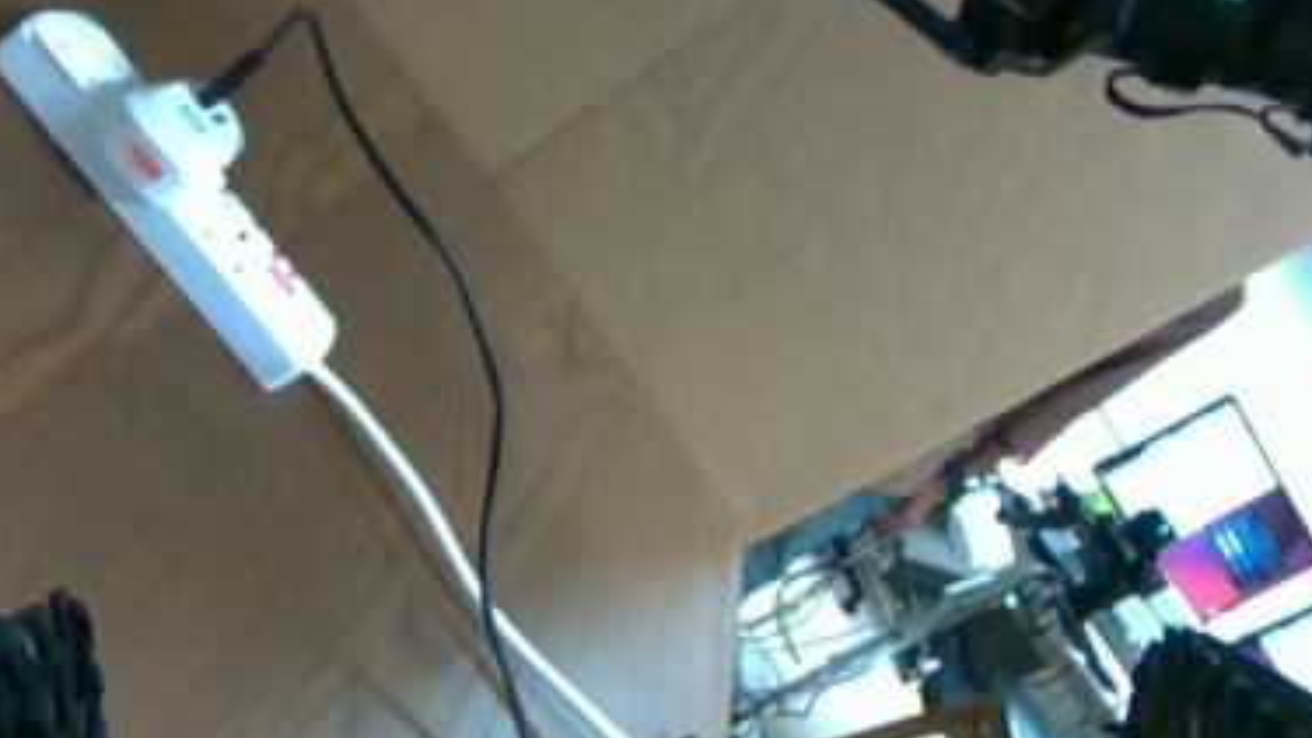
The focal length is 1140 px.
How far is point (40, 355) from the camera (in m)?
0.45
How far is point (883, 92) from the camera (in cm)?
89.7
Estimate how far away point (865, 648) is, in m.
2.72
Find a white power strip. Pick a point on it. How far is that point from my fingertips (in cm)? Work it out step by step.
Where the fingertips would meet: at (605, 690), depth ~ 9.5 cm
White power strip: at (145, 145), depth ~ 51.2 cm
Forward = object depth - fingertip depth = 51.2 - 9.5 = 41.7 cm
Right of the fingertips ~ -21.2 cm
Down from the fingertips ~ -9.9 cm
Total distance = sqrt(forward**2 + right**2 + down**2) = sqrt(41.7**2 + (-21.2)**2 + (-9.9)**2) = 47.8 cm
